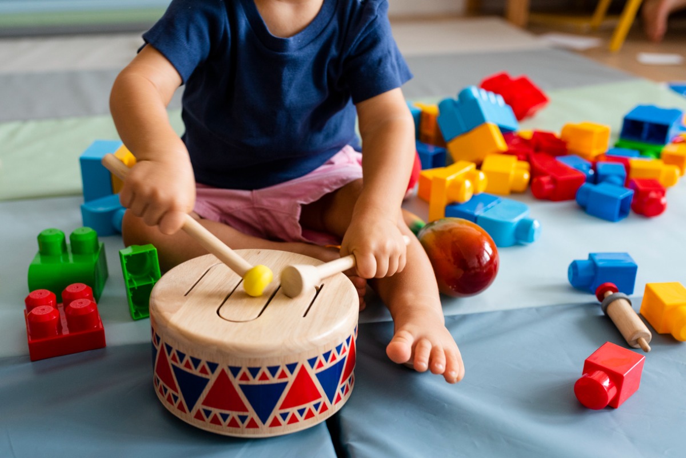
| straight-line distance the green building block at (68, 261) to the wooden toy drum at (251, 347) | 0.288m |
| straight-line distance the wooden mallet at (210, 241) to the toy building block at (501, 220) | 0.395m |
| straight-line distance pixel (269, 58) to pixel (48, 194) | 0.379m |
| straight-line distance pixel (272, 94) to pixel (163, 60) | 0.122m |
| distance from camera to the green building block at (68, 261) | 0.999m |
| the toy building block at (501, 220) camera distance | 1.126m |
